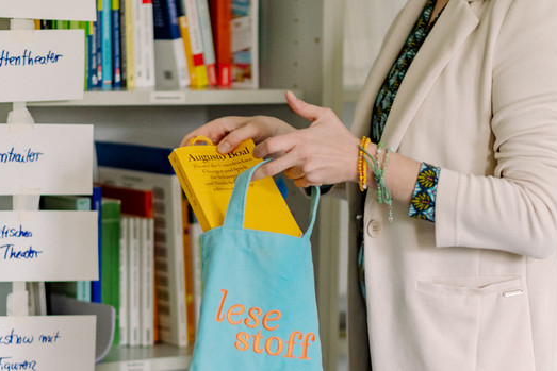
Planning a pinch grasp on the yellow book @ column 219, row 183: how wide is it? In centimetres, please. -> 10
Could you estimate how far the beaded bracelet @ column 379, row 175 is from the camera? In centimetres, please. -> 149
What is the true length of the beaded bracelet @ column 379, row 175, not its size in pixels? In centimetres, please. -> 8
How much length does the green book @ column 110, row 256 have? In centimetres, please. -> 18
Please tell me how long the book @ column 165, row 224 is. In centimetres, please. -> 26
